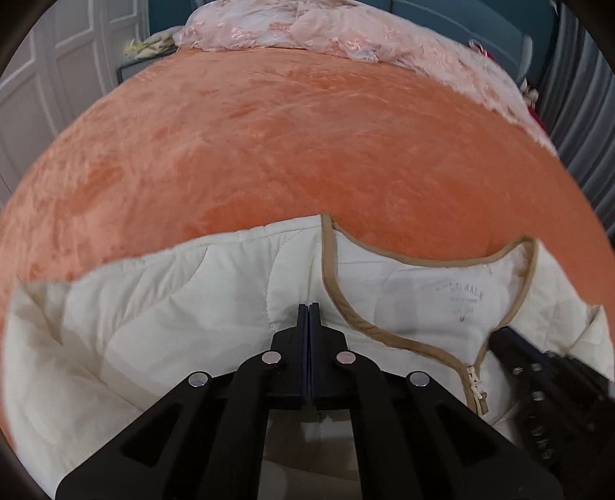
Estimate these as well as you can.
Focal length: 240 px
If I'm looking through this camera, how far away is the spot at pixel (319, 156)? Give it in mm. 193 mm.
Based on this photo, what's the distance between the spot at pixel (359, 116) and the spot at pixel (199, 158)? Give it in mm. 197 mm.
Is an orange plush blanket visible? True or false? True.
